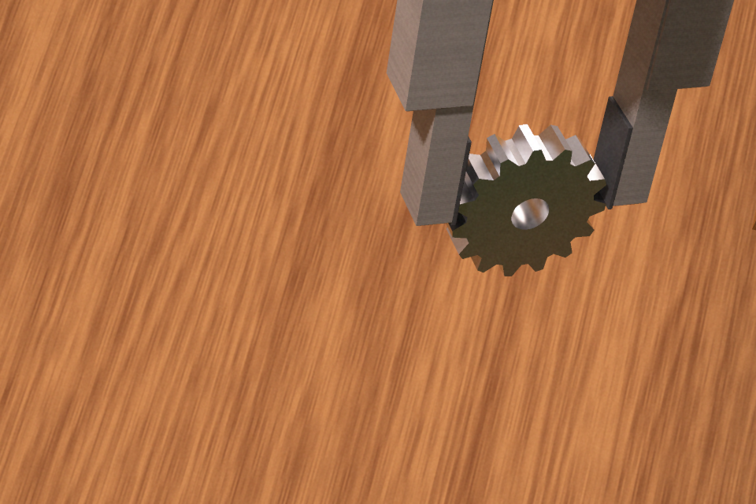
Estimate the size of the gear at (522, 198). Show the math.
Physical span ≈ 5.5 cm
Endpoints: (449, 236), (594, 162)
Apparent span = √((594 − 449)² + (236 − 162)²) = 163 px
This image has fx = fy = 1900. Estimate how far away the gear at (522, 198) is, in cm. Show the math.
Distance from the camera = focal length × physical span / apparent span = 1900 × 5.5 / 163 = 64.1 cm
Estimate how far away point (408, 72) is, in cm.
59.7
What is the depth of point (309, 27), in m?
2.092
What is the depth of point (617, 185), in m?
0.655
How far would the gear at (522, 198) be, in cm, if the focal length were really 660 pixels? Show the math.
Distance from the camera = focal length × physical span / apparent span = 660 × 5.5 / 163 = 22.3 cm
